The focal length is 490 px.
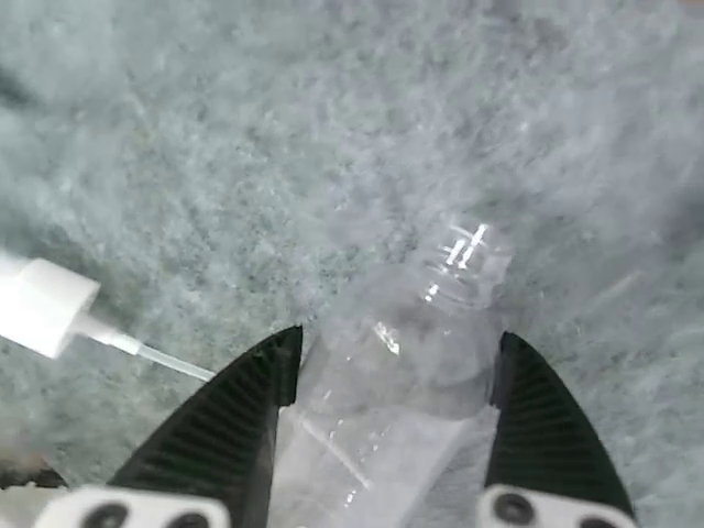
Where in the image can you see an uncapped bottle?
(407, 352)

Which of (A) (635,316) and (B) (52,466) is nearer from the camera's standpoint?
(A) (635,316)

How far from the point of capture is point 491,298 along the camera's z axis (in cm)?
12.4

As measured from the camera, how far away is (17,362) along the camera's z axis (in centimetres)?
16.0

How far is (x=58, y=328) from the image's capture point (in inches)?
5.08

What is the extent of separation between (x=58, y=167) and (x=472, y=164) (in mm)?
101

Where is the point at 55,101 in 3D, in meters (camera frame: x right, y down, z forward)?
(-0.072, -0.038, 0.116)

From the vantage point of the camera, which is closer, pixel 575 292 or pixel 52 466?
pixel 575 292

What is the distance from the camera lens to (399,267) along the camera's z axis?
12.3 cm

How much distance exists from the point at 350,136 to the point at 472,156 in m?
0.028

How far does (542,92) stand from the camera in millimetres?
102

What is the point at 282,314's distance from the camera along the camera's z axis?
13.6 centimetres

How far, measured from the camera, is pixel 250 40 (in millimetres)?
104

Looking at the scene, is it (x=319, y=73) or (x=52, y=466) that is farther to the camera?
(x=52, y=466)

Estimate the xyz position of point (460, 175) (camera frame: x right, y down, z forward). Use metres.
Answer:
(0.022, -0.020, 0.112)

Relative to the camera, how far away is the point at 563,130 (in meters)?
0.105

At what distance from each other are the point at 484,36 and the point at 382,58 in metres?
0.021

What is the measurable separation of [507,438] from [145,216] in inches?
3.93
